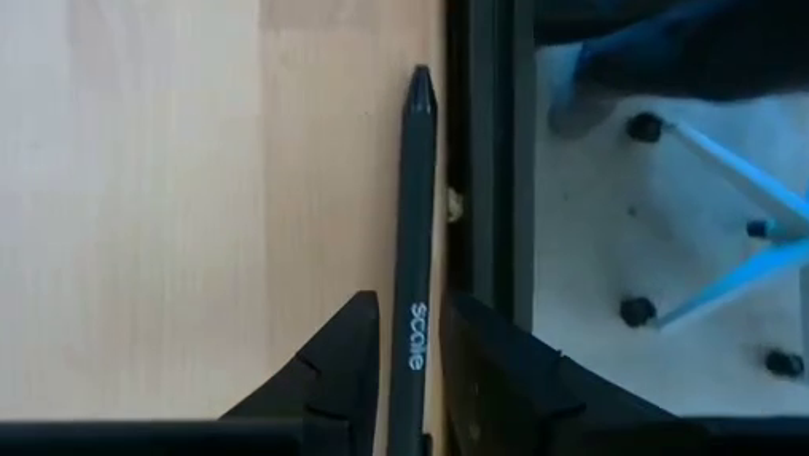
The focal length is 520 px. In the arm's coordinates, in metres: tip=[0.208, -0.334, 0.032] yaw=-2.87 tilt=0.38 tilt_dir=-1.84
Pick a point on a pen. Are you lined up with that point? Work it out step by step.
Pen: pixel (413, 279)
Spot straight below the gripper: (368, 293)
Error right in the picture ≈ 0.010 m
Error up in the picture ≈ 0.006 m
Picture right, in the arm's axes = (cos(yaw), sin(yaw)) = (cos(-2.87), sin(-2.87)) = (-0.963, -0.268)
Picture up, in the arm's axes = (-sin(yaw), cos(yaw)) = (0.268, -0.963)
Move = error right · picture right + error up · picture up = 0.010 · (-0.963, -0.268) + 0.006 · (0.268, -0.963) = (-0.008, -0.008) m
Target = tip + move = (0.208, -0.334) + (-0.008, -0.008) = (0.200, -0.342) m
Length of the move = √((-0.008)² + (-0.008)²) = 0.011 m
Lined up (within 0.02 m)? 0.011 < 0.02, so yes
